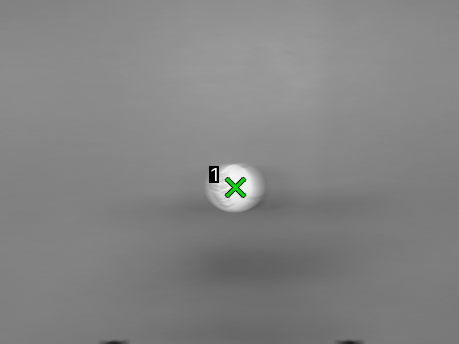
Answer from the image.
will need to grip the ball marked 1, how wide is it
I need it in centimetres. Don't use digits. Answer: Seven centimetres
